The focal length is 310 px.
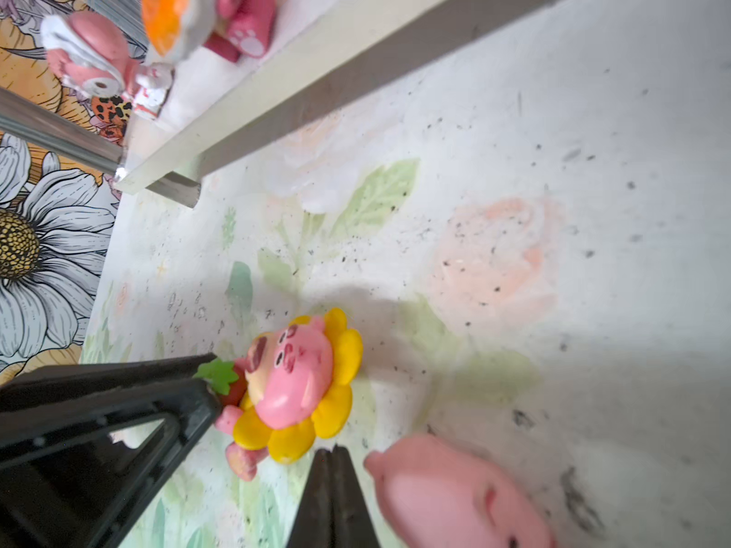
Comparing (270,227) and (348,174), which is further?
(270,227)

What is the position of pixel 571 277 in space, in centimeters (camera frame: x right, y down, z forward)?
(6.0, 0.1, 9.9)

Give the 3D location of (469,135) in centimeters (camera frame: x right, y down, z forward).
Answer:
(4.0, -5.1, 13.0)

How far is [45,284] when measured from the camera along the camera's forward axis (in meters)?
0.473

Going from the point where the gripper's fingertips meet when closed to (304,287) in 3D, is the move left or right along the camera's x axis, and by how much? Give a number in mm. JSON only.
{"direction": "left", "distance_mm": 23}

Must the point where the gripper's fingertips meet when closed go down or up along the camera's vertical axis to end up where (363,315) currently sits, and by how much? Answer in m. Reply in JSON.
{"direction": "up", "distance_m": 0.037}

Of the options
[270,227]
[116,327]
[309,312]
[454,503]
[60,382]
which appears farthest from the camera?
[116,327]

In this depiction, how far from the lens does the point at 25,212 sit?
0.456 m

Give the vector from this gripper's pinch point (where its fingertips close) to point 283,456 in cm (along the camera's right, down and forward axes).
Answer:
(-1.3, -0.3, -0.1)

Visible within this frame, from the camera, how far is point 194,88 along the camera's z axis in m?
0.158

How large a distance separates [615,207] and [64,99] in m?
0.772

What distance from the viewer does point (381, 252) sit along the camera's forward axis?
143mm

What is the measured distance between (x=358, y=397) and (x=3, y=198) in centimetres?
67.7

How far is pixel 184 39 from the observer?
9.5 cm

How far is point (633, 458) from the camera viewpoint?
82mm

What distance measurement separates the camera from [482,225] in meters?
0.118

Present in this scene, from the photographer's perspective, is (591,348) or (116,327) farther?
(116,327)

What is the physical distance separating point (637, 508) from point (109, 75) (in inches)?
11.03

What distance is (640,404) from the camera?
0.275ft

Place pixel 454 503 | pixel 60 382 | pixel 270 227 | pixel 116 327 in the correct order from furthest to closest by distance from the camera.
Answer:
1. pixel 116 327
2. pixel 270 227
3. pixel 60 382
4. pixel 454 503

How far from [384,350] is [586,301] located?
2.70 inches

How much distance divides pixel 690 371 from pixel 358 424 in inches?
3.94

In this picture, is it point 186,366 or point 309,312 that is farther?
point 309,312

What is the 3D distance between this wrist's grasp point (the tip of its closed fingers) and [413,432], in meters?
0.038

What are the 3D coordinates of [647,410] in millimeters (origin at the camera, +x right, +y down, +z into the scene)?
(69, 32, 83)

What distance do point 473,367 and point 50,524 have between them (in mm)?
144

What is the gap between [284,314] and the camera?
0.569ft
